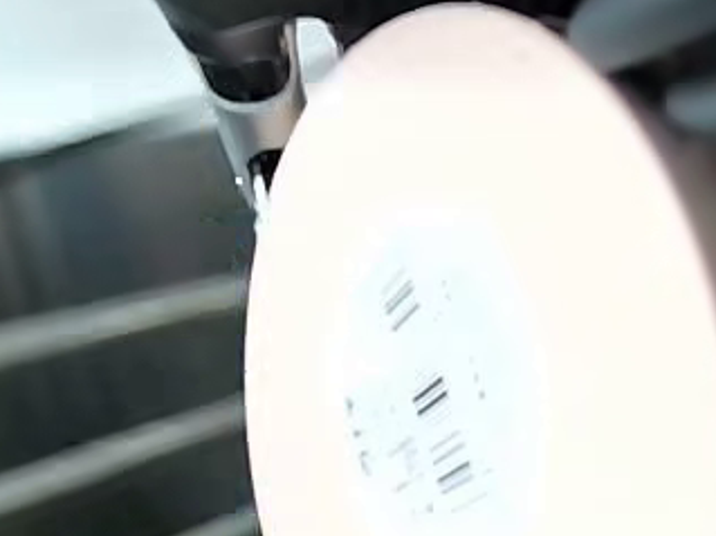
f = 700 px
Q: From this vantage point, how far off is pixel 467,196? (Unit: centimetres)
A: 7.6cm
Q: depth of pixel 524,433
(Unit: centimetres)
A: 7.1cm
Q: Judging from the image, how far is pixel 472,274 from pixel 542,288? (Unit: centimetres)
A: 1.0cm
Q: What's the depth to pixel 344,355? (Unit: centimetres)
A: 9.6cm
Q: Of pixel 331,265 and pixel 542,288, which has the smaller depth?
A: Pixel 542,288
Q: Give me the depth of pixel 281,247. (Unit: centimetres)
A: 10.7cm
